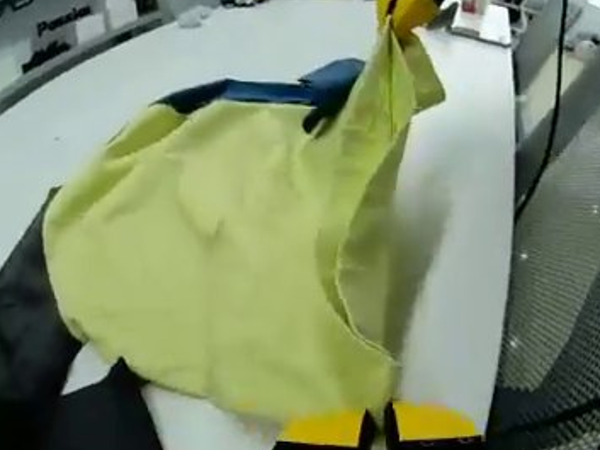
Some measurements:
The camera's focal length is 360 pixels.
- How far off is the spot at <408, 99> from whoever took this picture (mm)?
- That's 224 mm.
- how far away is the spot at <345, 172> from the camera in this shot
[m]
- Depth: 0.216 m.
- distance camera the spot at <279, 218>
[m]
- It's roughly 0.236 m from the lens.
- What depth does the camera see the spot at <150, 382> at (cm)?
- About 17.5 cm.
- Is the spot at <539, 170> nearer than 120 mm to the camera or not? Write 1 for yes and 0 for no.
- 0
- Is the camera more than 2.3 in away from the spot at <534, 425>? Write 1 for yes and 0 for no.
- 1
